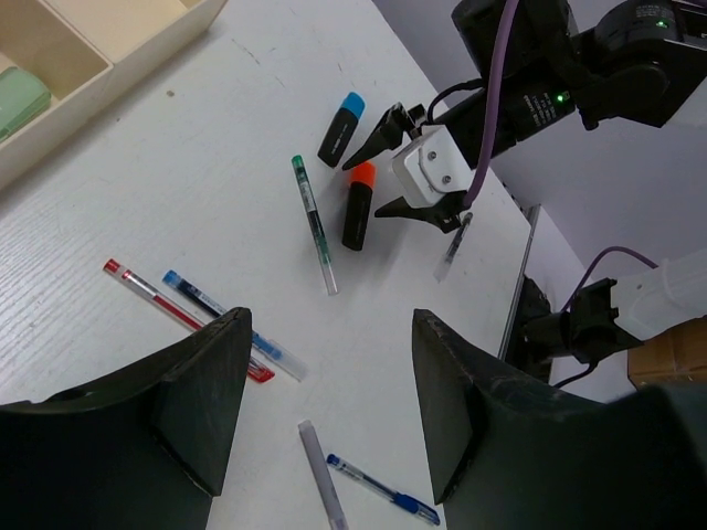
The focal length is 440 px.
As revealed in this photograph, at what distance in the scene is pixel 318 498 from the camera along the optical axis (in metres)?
0.354

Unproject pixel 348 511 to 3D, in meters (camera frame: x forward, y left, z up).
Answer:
(0.369, -0.003, -0.208)

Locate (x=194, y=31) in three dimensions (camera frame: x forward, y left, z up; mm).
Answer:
(373, 130, 206)

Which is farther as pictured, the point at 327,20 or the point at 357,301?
the point at 327,20

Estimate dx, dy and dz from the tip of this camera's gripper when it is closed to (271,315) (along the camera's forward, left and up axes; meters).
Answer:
(0.221, 0.058, -0.023)

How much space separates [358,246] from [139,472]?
0.385 m

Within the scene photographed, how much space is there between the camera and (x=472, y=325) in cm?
56.2

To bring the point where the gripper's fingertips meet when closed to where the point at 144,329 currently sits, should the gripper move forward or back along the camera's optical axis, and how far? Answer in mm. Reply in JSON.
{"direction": "forward", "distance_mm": 152}

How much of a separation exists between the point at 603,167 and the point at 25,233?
77.7 centimetres

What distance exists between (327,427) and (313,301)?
11.2 cm

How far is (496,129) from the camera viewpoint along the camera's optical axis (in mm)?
347

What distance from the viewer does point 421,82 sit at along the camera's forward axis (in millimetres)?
642

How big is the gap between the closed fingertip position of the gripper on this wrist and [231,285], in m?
0.222

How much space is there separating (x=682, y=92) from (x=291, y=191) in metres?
0.312

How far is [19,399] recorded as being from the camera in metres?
0.247

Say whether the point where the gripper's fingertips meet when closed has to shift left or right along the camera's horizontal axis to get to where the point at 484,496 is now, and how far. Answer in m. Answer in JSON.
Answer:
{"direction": "right", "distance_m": 0.028}

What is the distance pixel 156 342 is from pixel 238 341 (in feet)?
0.663

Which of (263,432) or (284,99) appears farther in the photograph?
(284,99)

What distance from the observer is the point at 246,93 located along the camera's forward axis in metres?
0.418

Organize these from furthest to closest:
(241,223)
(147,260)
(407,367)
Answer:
1. (407,367)
2. (241,223)
3. (147,260)

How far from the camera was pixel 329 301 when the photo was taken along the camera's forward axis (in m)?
0.417

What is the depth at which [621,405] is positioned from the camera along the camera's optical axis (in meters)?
0.039

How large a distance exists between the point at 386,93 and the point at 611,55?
0.325 m

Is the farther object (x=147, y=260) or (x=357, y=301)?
(x=357, y=301)

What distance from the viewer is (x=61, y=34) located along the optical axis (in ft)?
0.831

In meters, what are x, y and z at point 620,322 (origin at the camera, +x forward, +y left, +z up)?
(0.502, -0.322, -0.063)

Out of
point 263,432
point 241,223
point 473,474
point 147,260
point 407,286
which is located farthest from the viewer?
point 407,286
